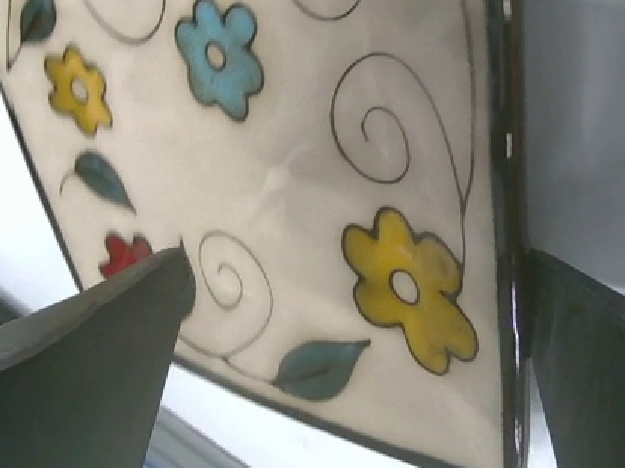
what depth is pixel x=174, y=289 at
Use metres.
0.148

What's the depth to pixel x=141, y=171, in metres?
0.222

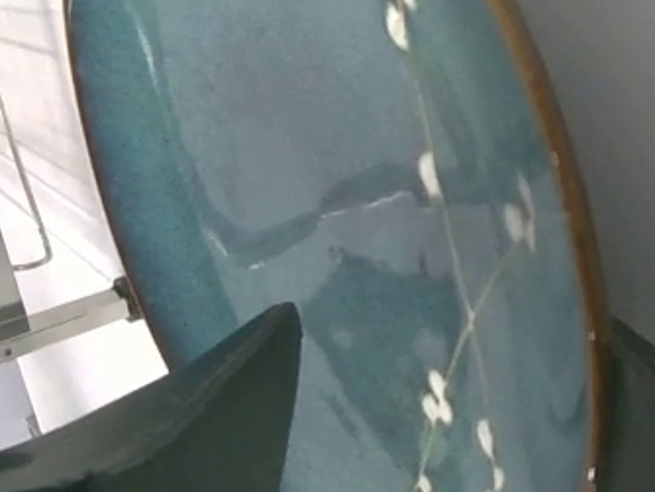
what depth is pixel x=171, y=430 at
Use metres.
0.092

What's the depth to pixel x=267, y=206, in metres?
0.223

